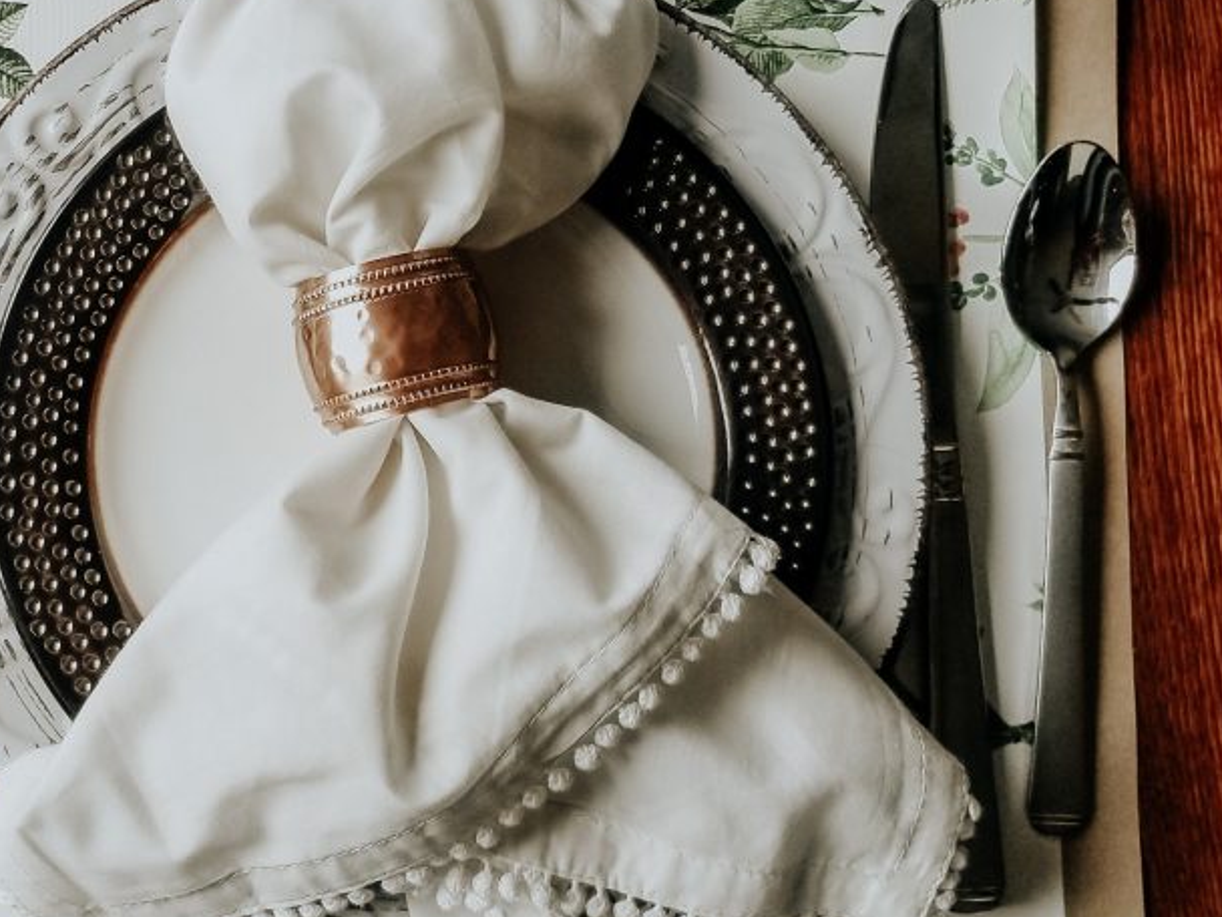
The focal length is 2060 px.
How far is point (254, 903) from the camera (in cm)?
47.5
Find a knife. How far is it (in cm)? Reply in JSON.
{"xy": [935, 320], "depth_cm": 53.1}
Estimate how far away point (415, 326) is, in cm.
48.3
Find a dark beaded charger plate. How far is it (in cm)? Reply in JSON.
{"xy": [163, 210], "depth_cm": 51.6}
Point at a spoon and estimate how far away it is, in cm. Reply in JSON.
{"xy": [1070, 322], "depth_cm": 53.7}
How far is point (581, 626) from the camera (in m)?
0.462
